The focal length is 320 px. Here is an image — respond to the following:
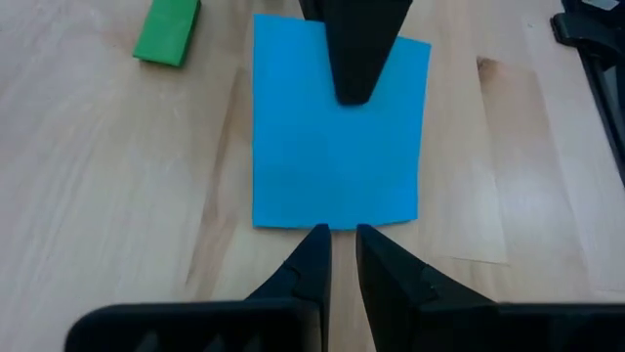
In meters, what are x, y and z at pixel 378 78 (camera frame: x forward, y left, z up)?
(0.116, -0.023, 0.037)

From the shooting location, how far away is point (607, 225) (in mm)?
165

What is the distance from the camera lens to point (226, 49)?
0.505 ft

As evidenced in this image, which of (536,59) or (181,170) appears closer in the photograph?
(181,170)

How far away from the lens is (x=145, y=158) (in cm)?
12.5

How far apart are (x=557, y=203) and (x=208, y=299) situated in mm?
174

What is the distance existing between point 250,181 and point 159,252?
0.043 meters

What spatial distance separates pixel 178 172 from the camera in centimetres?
12.5

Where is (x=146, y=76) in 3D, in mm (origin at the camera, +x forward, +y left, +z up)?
(139, 74, 45)

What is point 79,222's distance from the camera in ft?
0.363

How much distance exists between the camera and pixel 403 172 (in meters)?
0.130

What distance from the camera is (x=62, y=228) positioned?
109mm

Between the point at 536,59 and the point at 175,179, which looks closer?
the point at 175,179

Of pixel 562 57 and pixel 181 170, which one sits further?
pixel 562 57

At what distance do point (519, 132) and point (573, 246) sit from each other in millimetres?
65

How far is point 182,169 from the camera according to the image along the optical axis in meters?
0.126

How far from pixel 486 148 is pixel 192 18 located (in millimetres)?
162

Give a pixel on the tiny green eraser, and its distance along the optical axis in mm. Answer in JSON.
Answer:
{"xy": [168, 28], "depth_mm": 144}
